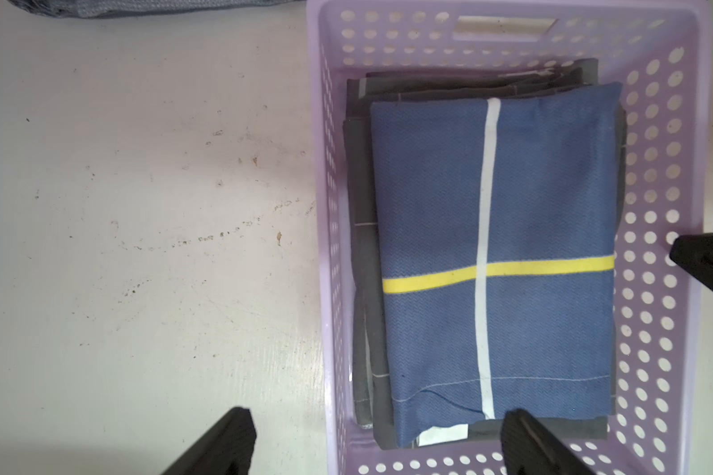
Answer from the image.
Prompt: Is it an upward or downward move in the gripper's image to point at the lilac basket seen at (645, 32)?
Response: up

Prompt: How big is the sideways gap from the hand to the lilac basket seen at (645, 32), and which way?
Response: right 0.184 m

Prompt: Please report the distance between the lens and the lilac basket seen at (645, 32).
Response: 0.204 m

